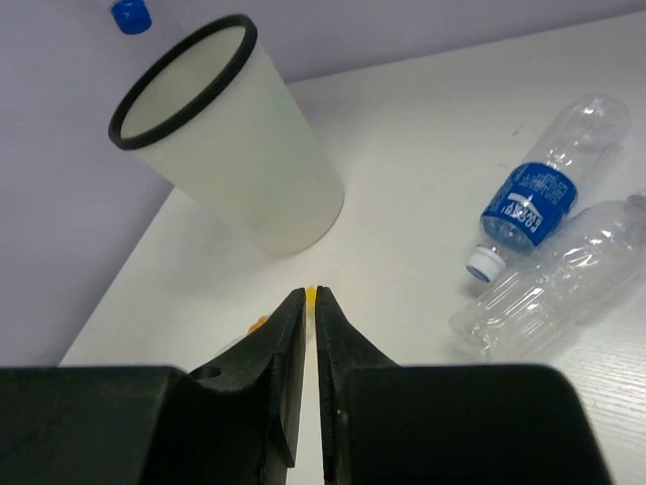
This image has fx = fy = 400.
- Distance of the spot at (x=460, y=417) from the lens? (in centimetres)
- 3.2 centimetres.
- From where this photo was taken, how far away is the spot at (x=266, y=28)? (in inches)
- 29.6 inches.
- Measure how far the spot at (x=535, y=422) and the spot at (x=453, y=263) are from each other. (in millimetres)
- 407 millimetres.
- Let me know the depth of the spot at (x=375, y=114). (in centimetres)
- 62.7 centimetres.
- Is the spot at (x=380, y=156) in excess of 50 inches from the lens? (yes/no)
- No.
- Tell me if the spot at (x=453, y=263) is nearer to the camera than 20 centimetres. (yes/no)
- No.
